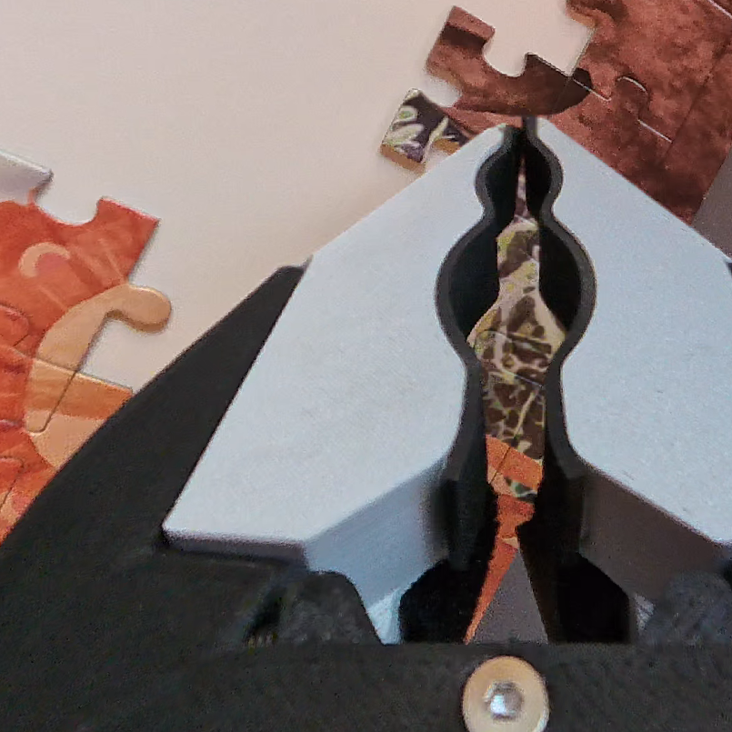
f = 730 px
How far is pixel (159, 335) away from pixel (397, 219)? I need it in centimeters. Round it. Around 8 centimeters, point to point.
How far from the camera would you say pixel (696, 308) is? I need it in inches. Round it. Estimated at 3 inches.
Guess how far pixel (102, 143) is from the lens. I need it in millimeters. Looks like 150 millimeters.
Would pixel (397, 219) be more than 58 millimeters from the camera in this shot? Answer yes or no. Yes.
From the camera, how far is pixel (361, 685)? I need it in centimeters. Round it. Looks like 6 centimeters.
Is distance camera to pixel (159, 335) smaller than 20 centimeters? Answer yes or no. Yes.
